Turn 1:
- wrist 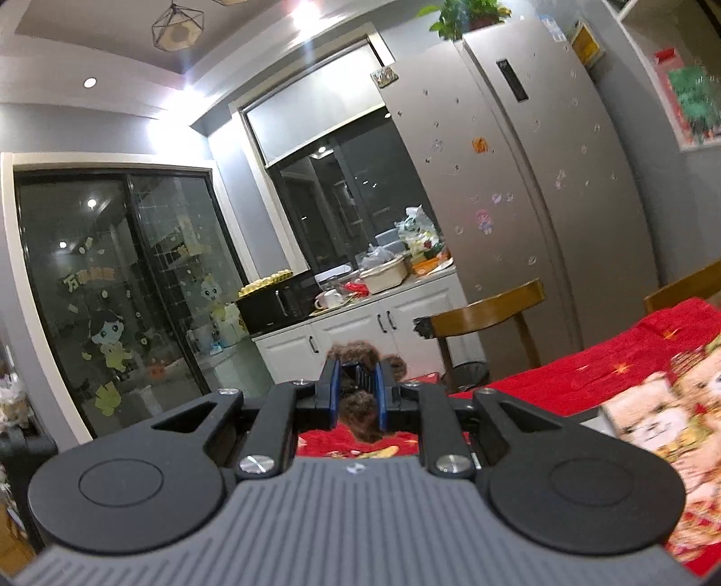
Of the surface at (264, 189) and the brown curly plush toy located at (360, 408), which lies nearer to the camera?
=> the brown curly plush toy located at (360, 408)
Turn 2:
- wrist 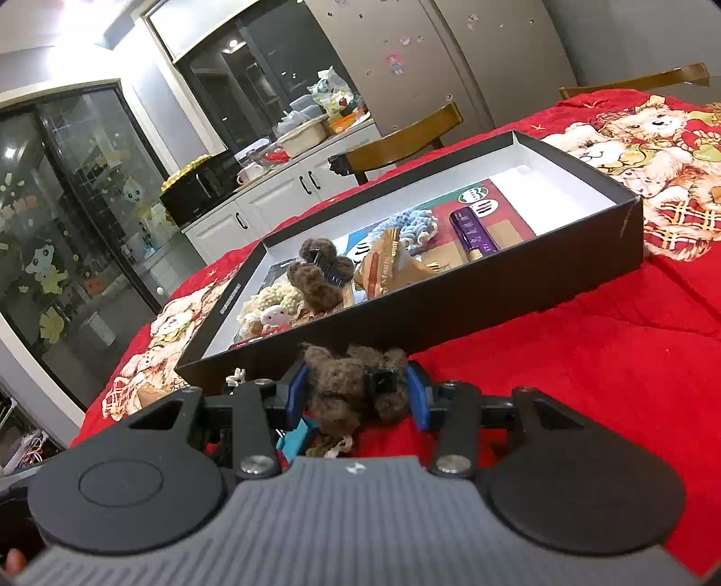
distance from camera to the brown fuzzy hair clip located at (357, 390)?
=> roughly 0.13 m
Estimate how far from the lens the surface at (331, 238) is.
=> roughly 0.38 m
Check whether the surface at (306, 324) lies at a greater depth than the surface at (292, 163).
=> nope
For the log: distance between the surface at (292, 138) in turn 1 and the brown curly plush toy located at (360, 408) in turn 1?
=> roughly 2.47 m
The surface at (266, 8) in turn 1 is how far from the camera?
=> roughly 1.57 m
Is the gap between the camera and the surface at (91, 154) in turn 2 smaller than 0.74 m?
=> nope
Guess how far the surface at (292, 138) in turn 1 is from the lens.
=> roughly 2.27 m
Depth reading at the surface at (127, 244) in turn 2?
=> roughly 1.67 m
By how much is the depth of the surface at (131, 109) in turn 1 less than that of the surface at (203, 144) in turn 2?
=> 0.42 m
